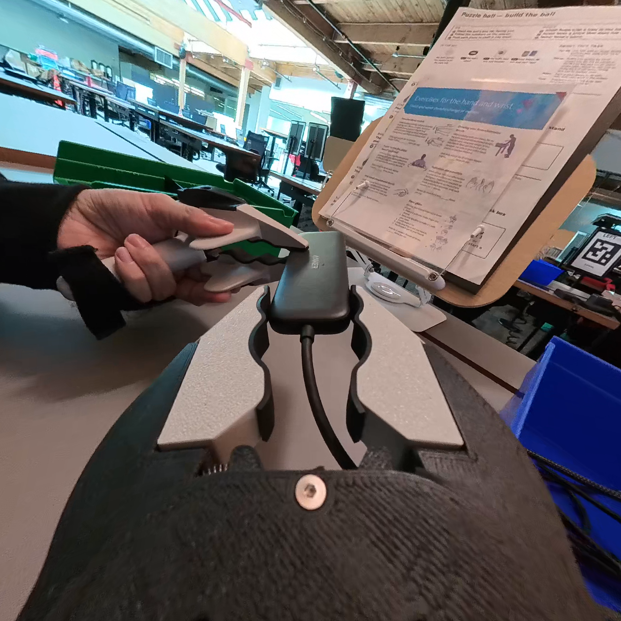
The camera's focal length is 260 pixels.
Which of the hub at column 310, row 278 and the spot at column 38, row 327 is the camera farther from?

the spot at column 38, row 327

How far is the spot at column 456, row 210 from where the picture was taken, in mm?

about 365 mm

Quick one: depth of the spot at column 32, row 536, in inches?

about 4.8 in

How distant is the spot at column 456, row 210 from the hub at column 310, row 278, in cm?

about 32.5 cm

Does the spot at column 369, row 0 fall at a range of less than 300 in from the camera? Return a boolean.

true

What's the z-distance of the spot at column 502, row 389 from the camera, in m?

about 0.358 m

